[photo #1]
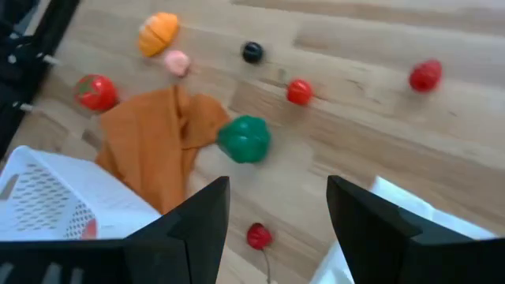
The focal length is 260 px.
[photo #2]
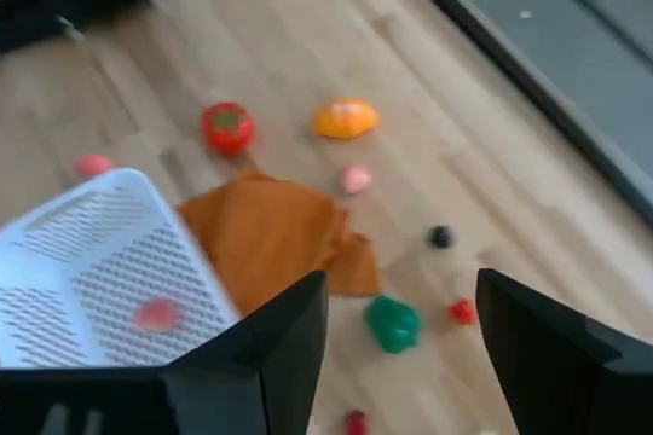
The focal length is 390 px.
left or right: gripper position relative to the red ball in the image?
left

